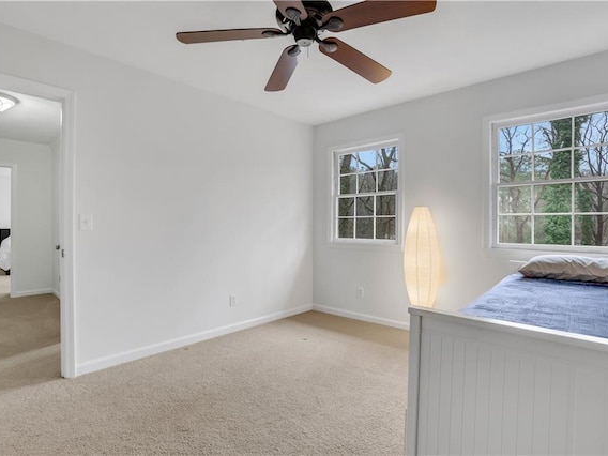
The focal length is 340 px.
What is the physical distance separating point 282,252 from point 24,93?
2.71m

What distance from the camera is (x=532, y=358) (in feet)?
3.42

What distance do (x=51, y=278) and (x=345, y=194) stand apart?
4.91 metres

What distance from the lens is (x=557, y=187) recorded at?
2795mm

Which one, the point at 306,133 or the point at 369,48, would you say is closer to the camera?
the point at 369,48

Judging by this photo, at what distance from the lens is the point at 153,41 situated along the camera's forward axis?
96.7 inches

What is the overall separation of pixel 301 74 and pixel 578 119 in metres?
2.34

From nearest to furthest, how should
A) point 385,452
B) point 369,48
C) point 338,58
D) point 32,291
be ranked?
point 385,452
point 338,58
point 369,48
point 32,291

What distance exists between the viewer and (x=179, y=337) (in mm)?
3156

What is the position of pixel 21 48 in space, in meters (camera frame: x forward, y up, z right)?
(2.36, 1.23, -1.94)

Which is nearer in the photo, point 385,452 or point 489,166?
point 385,452

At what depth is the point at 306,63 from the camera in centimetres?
274

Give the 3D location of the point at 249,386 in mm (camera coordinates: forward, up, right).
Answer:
(2360, -1113, -378)

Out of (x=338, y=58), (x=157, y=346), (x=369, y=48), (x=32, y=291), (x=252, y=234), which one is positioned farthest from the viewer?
(x=32, y=291)

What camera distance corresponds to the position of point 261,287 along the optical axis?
389 centimetres

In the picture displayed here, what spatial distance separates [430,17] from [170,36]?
5.83 feet

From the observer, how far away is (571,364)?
0.98m

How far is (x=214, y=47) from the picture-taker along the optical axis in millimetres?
2522

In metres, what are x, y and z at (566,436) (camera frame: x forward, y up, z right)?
(0.98, -0.62, 0.78)

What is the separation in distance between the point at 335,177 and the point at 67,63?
290cm

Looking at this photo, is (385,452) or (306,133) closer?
(385,452)

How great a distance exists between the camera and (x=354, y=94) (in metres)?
3.38

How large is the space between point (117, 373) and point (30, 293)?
389 centimetres
